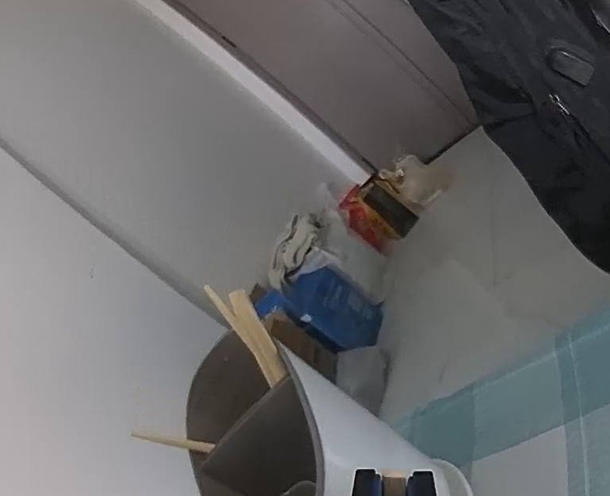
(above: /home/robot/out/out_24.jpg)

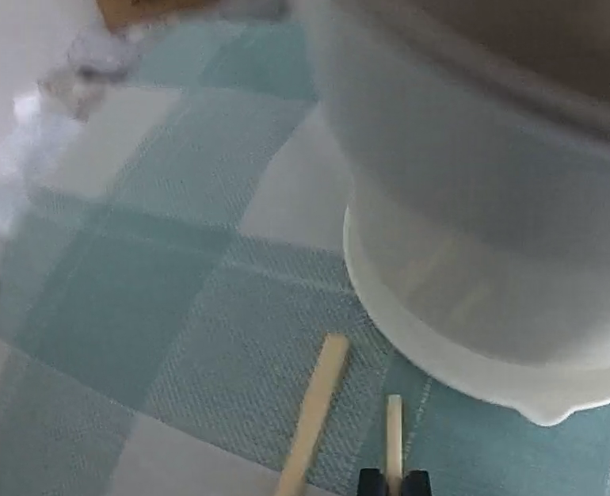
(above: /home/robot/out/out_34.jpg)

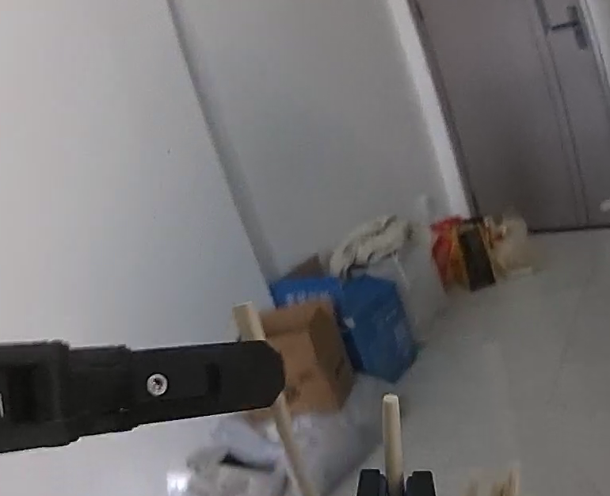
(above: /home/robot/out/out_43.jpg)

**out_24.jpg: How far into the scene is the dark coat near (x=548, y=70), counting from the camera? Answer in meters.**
About 0.33 m.

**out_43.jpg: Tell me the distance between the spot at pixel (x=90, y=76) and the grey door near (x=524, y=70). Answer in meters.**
About 1.84 m.

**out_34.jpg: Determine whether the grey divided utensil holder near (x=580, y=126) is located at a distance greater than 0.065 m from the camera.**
No.

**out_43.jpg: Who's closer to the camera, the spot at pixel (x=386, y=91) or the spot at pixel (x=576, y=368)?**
The spot at pixel (x=576, y=368).

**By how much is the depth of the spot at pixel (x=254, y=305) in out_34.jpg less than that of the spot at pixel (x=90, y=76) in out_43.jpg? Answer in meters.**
0.90 m.

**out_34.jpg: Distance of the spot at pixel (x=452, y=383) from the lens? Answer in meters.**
About 0.13 m.

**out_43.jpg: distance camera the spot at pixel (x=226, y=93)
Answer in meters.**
About 1.41 m.

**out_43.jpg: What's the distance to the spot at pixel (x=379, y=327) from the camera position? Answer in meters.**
About 1.33 m.

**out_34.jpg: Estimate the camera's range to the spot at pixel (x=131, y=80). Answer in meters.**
About 0.26 m.

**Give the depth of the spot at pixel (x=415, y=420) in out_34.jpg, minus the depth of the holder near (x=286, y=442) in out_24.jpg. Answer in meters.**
-0.13 m.

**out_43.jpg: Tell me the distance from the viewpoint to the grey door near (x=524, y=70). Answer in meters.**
About 2.04 m.

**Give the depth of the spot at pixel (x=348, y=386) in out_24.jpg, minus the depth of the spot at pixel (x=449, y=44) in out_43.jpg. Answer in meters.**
-0.98 m.

